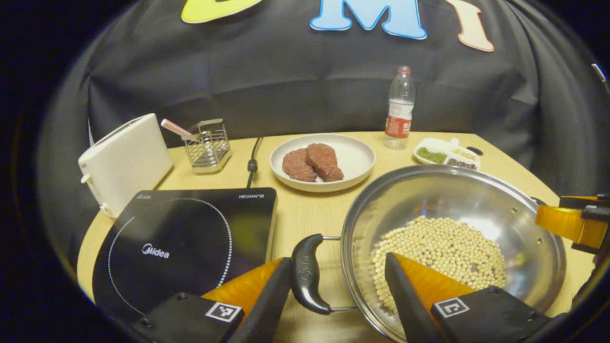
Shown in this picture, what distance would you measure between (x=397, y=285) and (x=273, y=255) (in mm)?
178

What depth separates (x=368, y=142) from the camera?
20.17 inches

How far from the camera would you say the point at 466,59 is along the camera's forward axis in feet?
1.319

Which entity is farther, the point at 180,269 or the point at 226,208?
the point at 226,208

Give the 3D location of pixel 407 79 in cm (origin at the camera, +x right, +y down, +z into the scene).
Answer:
(23.5, -25.3, 37.9)

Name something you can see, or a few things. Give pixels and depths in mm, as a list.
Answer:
- pot [453,239]: 197 mm
- bottle [399,109]: 409 mm
- induction cooktop [183,245]: 186 mm

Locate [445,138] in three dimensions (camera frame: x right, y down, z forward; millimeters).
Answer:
(441, -125, 507)

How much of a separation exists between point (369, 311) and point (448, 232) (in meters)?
0.192

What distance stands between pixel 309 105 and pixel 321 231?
435 millimetres

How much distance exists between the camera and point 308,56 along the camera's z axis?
0.473m

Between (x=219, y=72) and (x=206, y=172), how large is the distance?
334 millimetres

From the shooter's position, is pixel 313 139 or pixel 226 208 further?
pixel 313 139

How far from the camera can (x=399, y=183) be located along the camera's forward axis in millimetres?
232

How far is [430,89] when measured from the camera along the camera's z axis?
48.7 centimetres

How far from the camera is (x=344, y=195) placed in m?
0.340

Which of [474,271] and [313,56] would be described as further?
[313,56]

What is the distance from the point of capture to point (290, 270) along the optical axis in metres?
0.139

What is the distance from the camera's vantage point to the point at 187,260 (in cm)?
16.9
